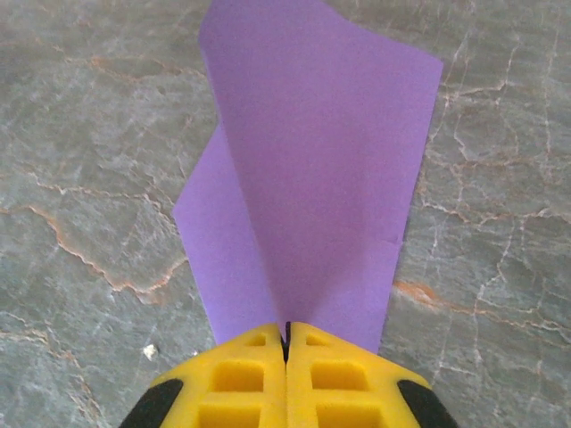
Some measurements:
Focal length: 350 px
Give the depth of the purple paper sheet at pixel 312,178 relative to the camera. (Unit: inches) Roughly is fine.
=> About 5 inches.
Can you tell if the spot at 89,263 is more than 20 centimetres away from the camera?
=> No
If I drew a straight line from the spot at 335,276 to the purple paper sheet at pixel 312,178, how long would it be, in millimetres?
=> Best guess: 41 millimetres.
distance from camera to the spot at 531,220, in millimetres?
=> Roughly 116 millimetres from the viewpoint.
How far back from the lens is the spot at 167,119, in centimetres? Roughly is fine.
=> About 18 centimetres.
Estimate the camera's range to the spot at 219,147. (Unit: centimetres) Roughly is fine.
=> Estimated at 16 centimetres.
